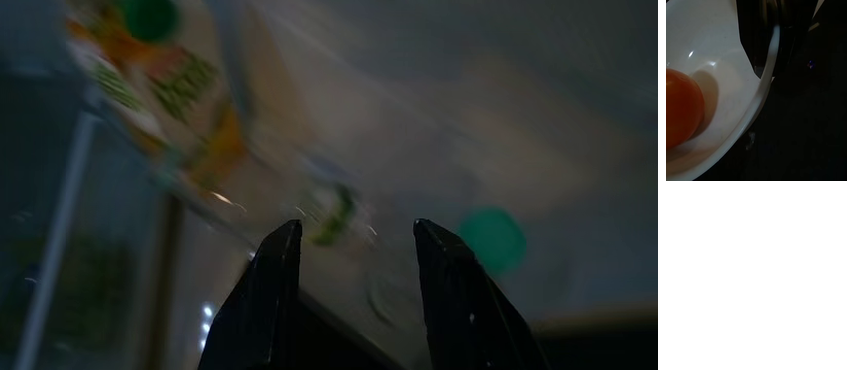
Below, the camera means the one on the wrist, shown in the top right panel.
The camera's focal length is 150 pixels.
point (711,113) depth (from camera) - 5.2 in
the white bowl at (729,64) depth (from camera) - 5.7 in
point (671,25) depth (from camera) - 6.1 in
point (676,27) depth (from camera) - 6.2 in
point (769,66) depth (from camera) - 2.8 in
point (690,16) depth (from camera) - 6.0 in
